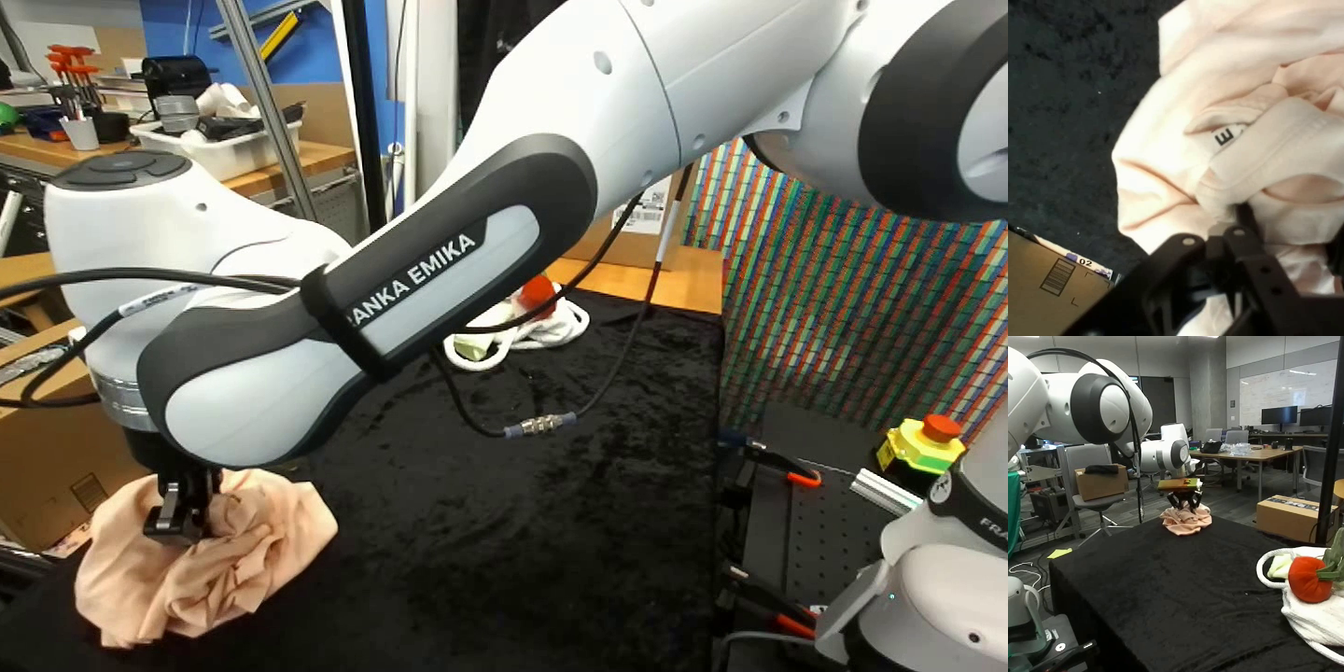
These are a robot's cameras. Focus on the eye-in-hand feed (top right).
### How far is the small white label at pixel column 1226, row 135 from where the picture was taken, in m? A rough figure will do.
0.14 m

### is the camera less than 0.09 m away from the surface at column 1124, row 218
No

### Guess how far the surface at column 1119, row 158 is from the lens. I need it in m. A rough figure will do.
0.18 m

### Does the camera see the surface at column 1252, row 222 at a greater distance than the surface at column 1055, row 174?
No

### Is the surface at column 1020, row 173 nearer to the camera than the surface at column 1212, row 160, or the other way round?
The surface at column 1212, row 160

### Compute the depth of the surface at column 1313, row 201 in camera coordinates. I need it in m. A rough figure will do.
0.13 m

